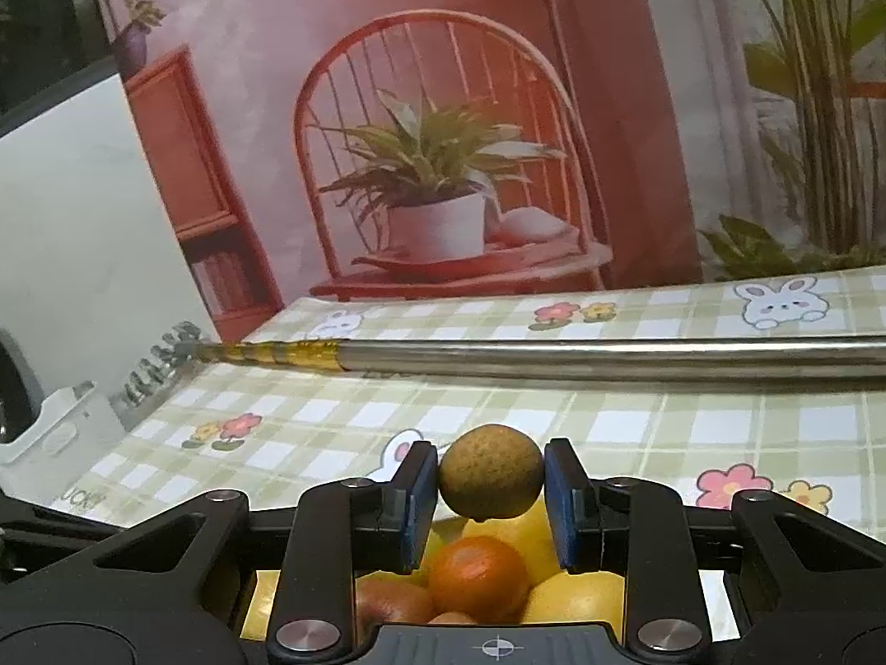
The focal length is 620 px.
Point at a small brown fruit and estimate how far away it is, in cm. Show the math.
Pixel: (489, 480)
Edge pixels: (491, 424), (491, 519)
Size in the image = 519 − 424 = 95 px
Physical size ≈ 2.3 cm
Distance from the camera = focal length × physical size / size in the image = 620 × 2.3 / 95 = 15.0 cm
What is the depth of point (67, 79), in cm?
129.3
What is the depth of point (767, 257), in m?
0.729
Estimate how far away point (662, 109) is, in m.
0.687
